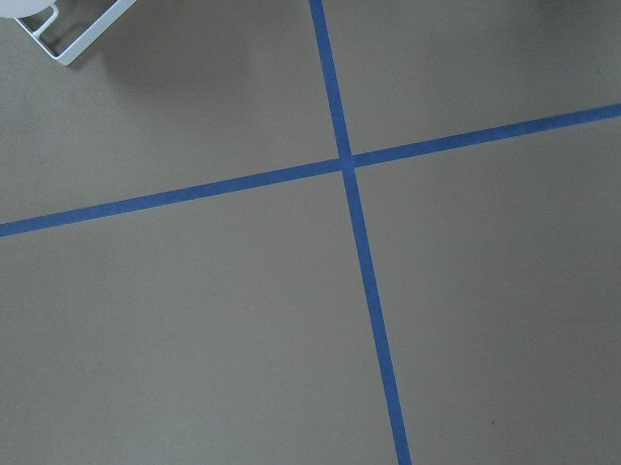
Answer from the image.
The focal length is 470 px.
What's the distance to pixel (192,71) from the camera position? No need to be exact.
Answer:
about 15 in
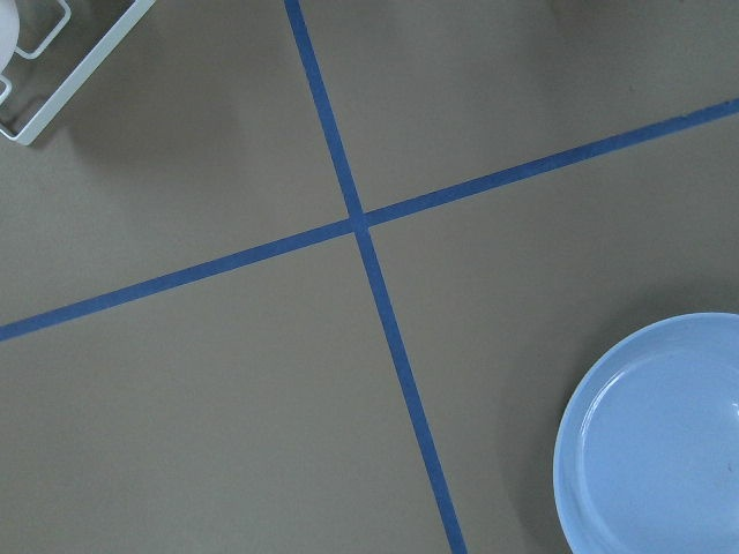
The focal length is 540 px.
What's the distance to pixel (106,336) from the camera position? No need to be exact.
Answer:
about 14 in
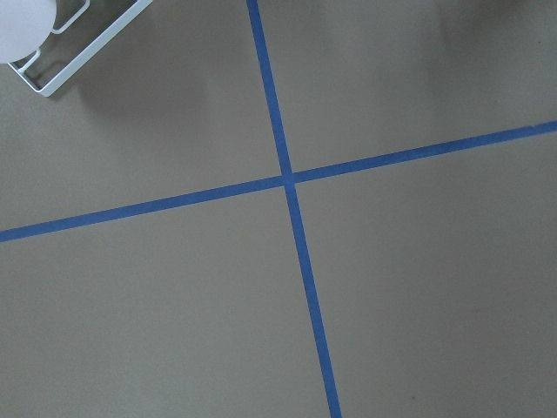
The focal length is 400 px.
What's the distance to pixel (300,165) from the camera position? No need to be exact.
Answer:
about 15 in
